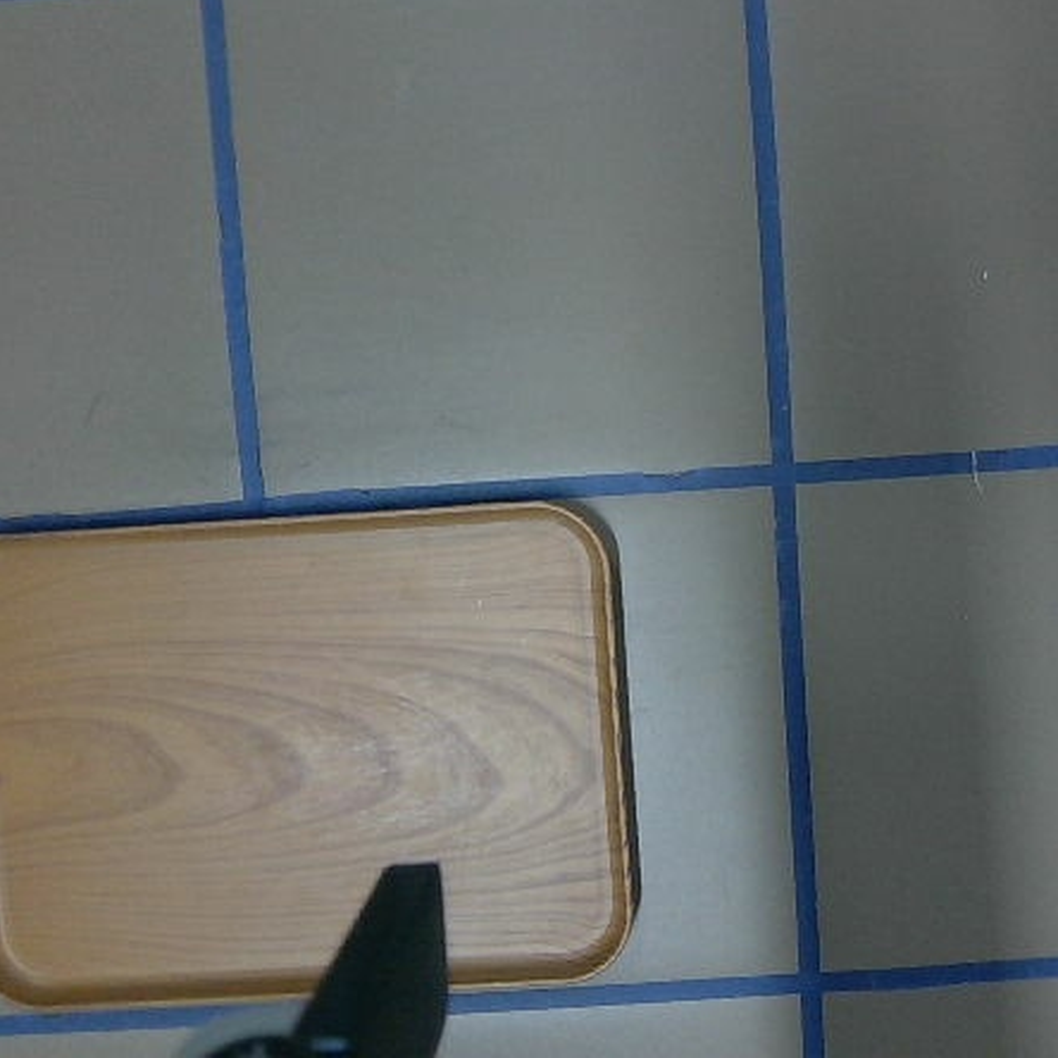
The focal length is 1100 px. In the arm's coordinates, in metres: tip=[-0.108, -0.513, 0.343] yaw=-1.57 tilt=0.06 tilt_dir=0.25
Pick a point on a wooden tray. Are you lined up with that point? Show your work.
Wooden tray: at (279, 749)
Where the gripper would land: (726, 575)
Offset right in the picture ≈ -0.209 m
Offset up in the picture ≈ -0.079 m
Picture right, in the arm's axes = (cos(yaw), sin(yaw)) = (cos(-1.57), sin(-1.57)) = (0.001, -1.000)
Picture up, in the arm's axes = (-sin(yaw), cos(yaw)) = (1.000, 0.001)
Move = offset right × picture right + offset up × picture up = -0.209 × (0.001, -1.000) + (-0.079) × (1.000, 0.001) = (-0.079, 0.209) m
Goal = tip + move = (-0.108, -0.513) + (-0.079, 0.209) = (-0.187, -0.304) m
Length of the move = √((-0.079)² + 0.209²) = 0.223 m
Lined up (within 0.02 m)? 0.223 ≥ 0.02, so no
